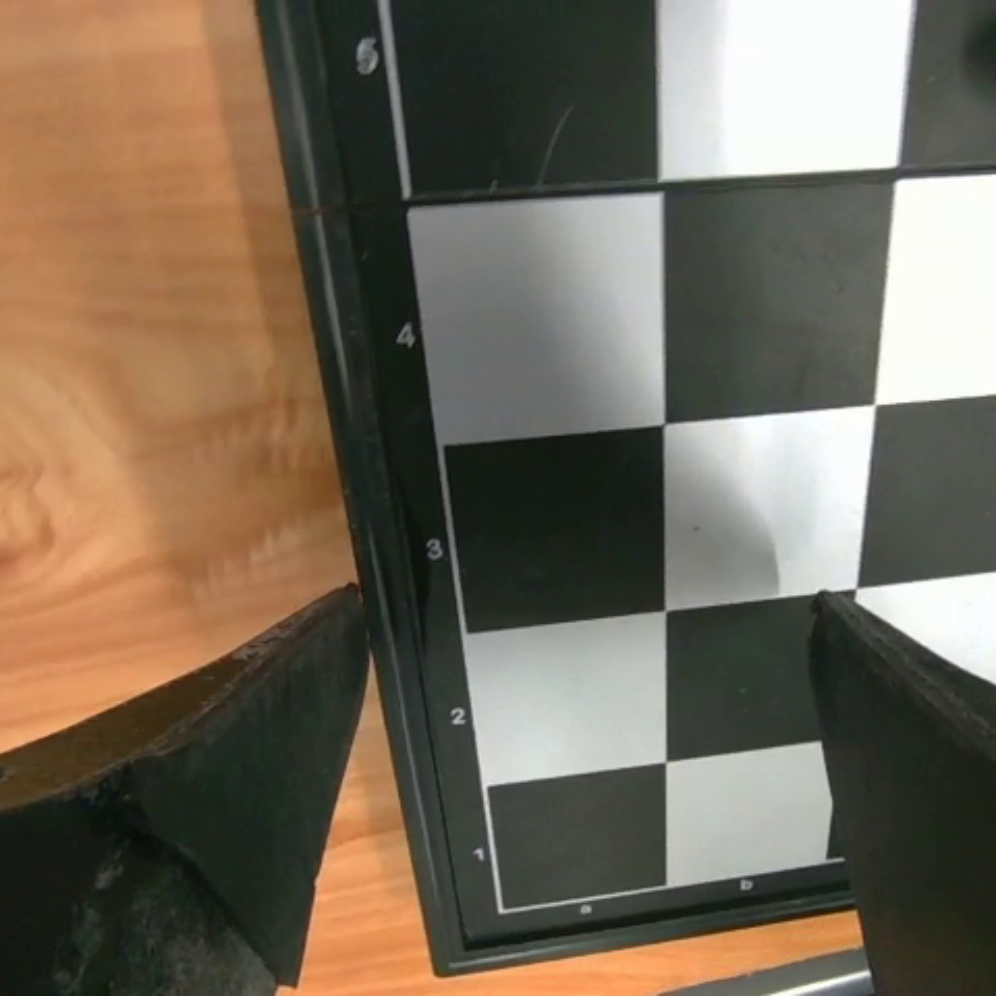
Along the direction of approach, how far does the chessboard at (748,368) lie ahead of the tips? I need it in cm.
2.7
For the next grasp on the chessboard at (748,368), shift left or shift right?
right
